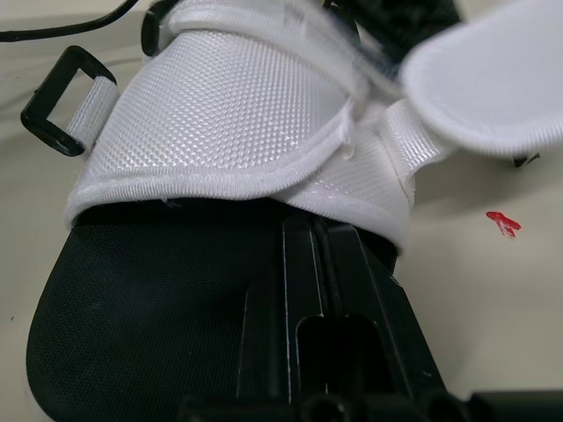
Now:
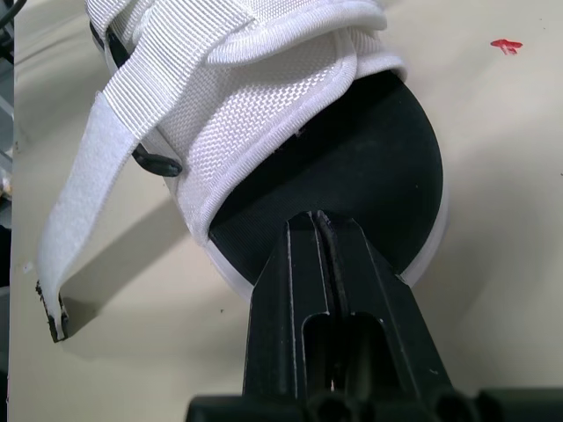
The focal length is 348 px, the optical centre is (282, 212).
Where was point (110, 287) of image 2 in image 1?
out of view
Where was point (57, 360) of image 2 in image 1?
out of view
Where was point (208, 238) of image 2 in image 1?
moved
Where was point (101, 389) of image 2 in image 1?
out of view
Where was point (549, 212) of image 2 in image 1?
out of view
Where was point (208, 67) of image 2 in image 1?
moved
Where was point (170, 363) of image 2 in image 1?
out of view
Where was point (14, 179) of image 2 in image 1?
out of view
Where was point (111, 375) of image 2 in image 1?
out of view
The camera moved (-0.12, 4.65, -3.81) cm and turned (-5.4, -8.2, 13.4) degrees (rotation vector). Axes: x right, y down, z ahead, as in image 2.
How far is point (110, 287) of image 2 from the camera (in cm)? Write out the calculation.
Same point in image 1: out of view, so can't triangulate
Estimated depth ≈ 12.8 cm
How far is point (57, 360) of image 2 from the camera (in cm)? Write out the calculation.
Same point in image 1: out of view, so can't triangulate
Estimated depth ≈ 11.6 cm
